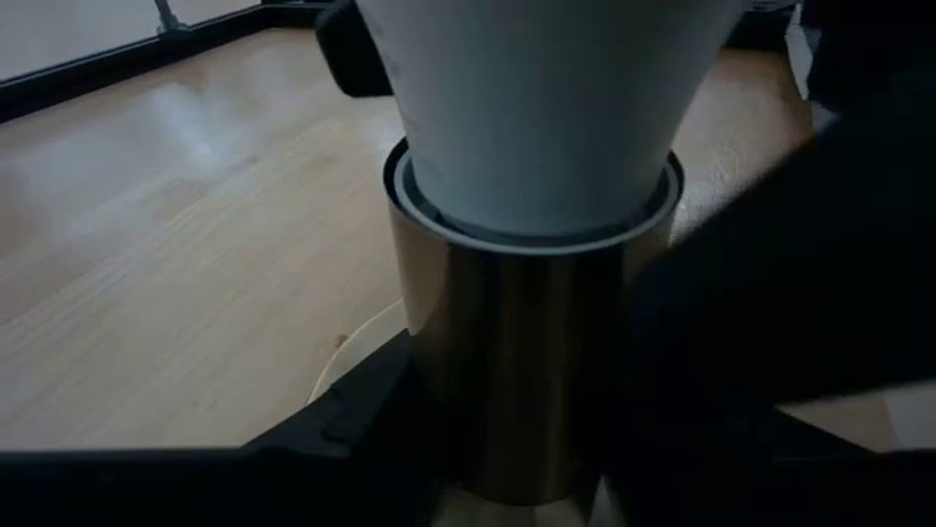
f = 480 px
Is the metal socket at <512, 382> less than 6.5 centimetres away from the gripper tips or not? Yep
